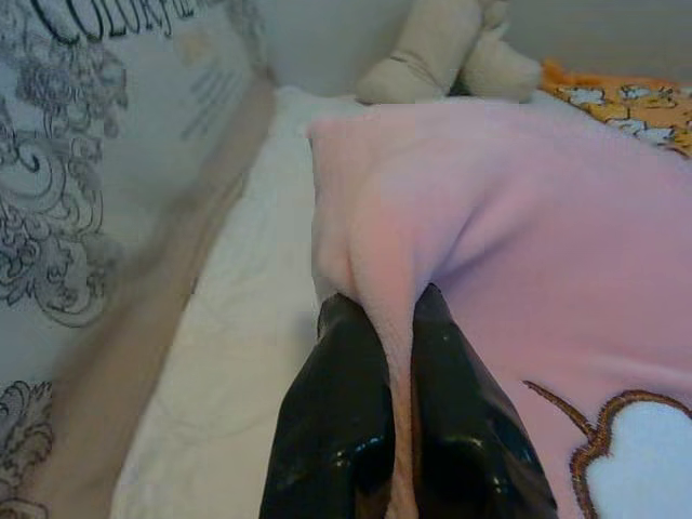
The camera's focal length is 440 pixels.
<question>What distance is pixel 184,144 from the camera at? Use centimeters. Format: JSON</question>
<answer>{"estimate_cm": 58.4}</answer>
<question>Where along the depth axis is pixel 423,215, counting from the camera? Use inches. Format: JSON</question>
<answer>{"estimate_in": 3.5}</answer>
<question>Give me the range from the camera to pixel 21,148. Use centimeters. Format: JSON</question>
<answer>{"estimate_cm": 30.2}</answer>
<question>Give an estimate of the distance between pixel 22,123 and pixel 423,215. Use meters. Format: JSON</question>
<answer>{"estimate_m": 0.338}</answer>
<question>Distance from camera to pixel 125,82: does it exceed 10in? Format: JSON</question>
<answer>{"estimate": true}</answer>
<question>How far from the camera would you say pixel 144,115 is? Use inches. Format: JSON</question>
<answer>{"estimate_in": 19.0}</answer>
